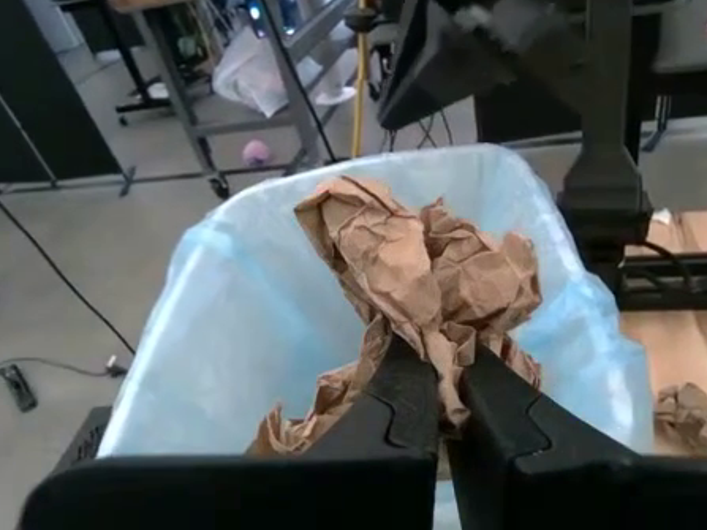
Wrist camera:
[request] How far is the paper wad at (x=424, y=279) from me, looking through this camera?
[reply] 9.9 cm.
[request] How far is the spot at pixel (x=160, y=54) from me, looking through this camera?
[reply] 235.2 cm.
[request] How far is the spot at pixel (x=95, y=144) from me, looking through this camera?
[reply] 308.4 cm.
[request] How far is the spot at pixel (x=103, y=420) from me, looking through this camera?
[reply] 88.0 cm.
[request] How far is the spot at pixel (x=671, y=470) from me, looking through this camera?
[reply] 3.3 cm.
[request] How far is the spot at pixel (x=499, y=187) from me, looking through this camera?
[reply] 30.3 cm.
